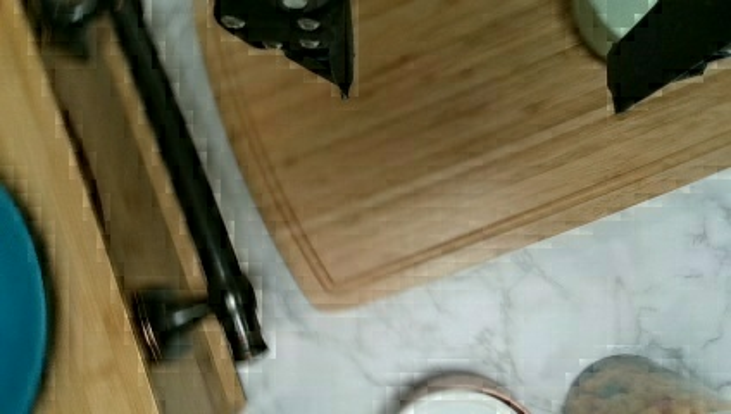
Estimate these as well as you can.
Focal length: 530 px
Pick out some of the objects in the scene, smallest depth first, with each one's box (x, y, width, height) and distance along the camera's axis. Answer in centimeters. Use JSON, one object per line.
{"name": "blue plate", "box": [0, 186, 48, 228], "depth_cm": 28.7}
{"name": "wooden drawer", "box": [0, 0, 243, 414], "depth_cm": 32.4}
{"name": "wooden cutting board", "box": [198, 0, 533, 309], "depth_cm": 40.6}

